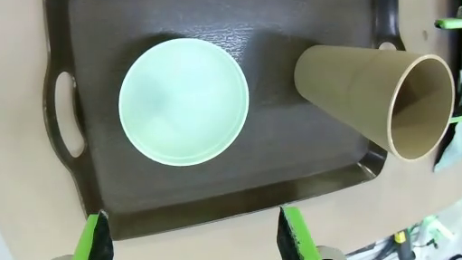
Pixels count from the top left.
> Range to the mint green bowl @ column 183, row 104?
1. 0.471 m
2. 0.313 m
2
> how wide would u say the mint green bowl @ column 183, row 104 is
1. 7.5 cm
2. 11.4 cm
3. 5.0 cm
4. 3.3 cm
2
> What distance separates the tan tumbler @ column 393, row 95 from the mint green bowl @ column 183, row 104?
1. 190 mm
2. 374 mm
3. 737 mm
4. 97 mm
1
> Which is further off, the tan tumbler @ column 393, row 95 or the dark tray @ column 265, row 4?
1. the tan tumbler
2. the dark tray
2
